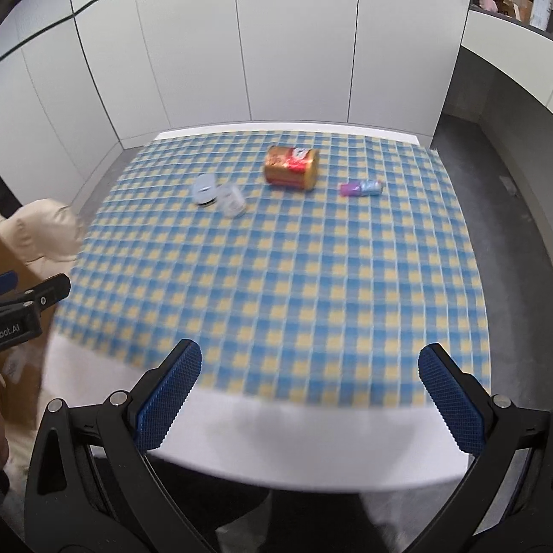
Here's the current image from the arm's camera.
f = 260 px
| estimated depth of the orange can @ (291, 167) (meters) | 0.320 |
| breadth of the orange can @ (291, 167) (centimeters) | 6.9 |
